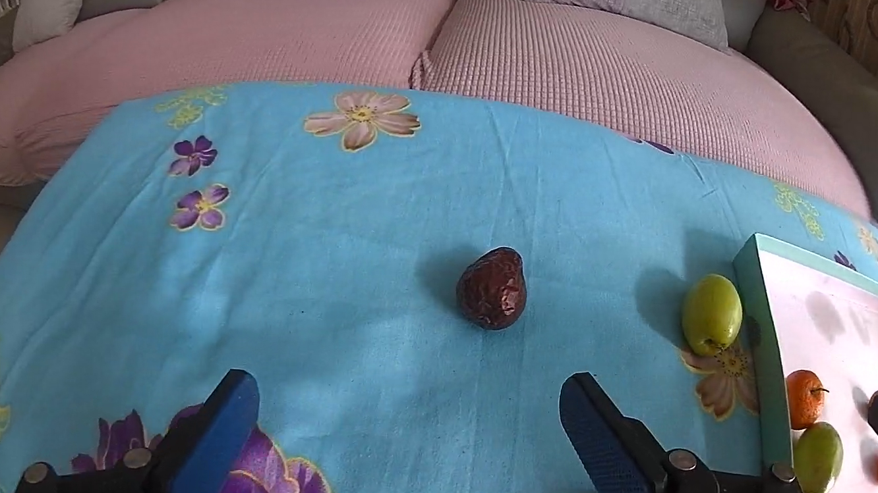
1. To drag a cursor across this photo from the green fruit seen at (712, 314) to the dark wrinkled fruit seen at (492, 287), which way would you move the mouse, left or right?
Left
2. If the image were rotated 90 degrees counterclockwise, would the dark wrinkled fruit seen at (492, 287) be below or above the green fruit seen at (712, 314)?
Below
